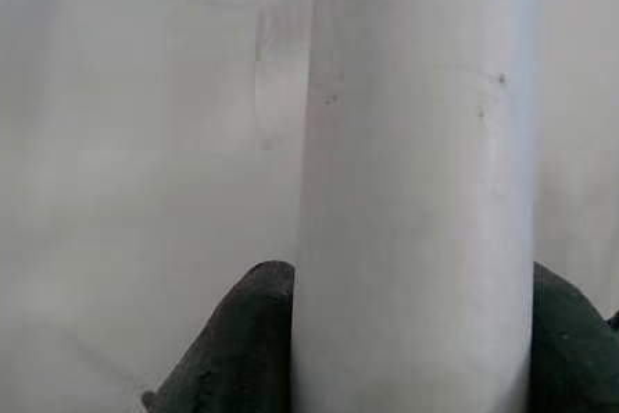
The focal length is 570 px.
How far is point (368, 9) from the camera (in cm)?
6.7
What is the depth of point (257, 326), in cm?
7.1
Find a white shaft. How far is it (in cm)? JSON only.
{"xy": [414, 294], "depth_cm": 6.3}
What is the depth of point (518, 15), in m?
0.07
